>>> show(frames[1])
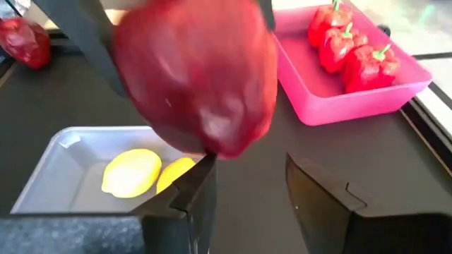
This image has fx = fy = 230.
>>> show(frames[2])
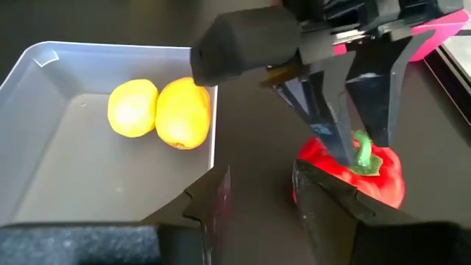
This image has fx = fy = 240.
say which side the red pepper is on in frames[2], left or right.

right

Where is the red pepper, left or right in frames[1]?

right

